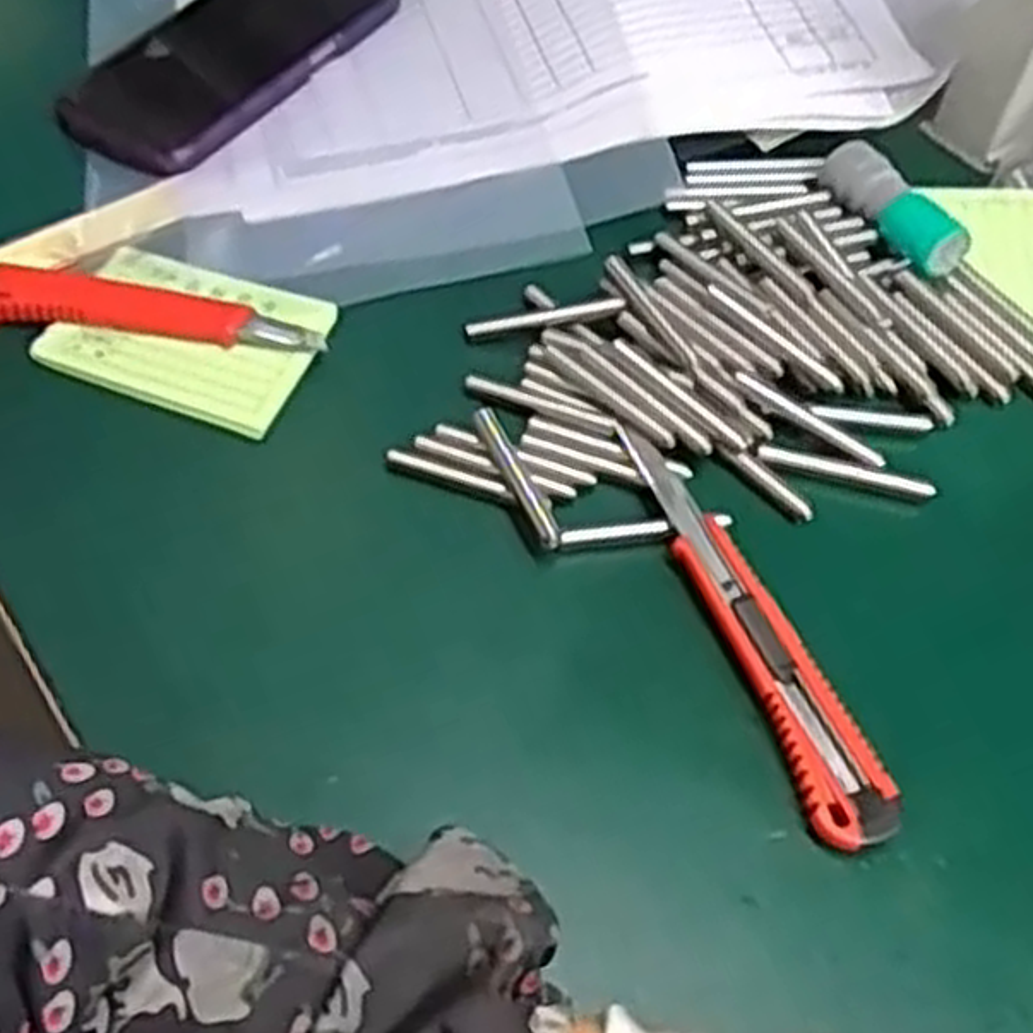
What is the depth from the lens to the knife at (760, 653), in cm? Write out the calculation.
Edge pixels: (643, 436), (854, 854)
True span across the view ≈ 14.6 cm
Span in the image = √((854 - 643)² + (854 - 436)²) = 468 px
Focal length ≈ 1290 px
Depth = focal length · true span / span in the image = 1290 · 14.6 / 468 = 40.2 cm
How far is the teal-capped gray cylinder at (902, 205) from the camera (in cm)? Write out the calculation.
Edge pixels: (829, 154), (958, 267)
True span across the view ≈ 6.7 cm
Span in the image = √((958 - 829)² + (267 - 154)²) = 171 px
Depth = focal length · true span / span in the image = 1290 · 6.7 / 171 = 50.5 cm
